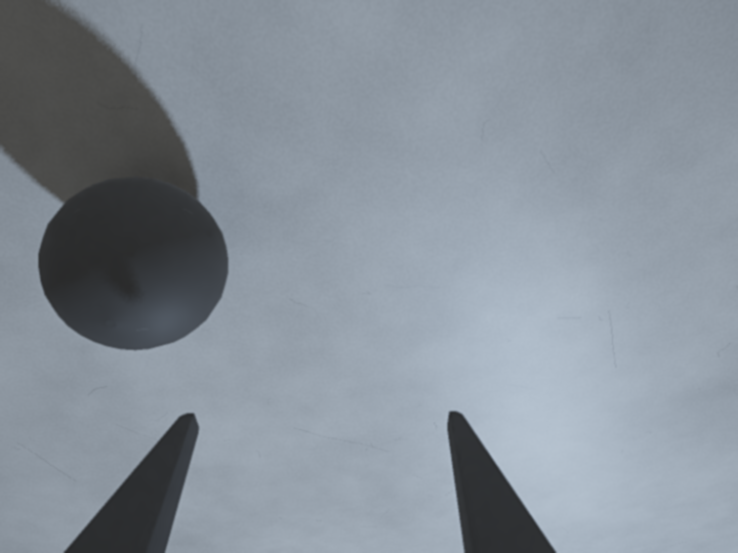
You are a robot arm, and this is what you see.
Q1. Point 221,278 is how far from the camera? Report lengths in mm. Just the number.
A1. 126

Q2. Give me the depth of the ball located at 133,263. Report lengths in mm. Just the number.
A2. 108

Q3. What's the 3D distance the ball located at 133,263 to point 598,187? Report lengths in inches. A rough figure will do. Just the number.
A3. 5

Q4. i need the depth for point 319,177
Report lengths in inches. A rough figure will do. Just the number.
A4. 5

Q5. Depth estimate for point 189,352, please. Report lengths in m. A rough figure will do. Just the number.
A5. 0.18

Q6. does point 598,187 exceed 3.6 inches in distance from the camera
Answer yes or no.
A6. yes

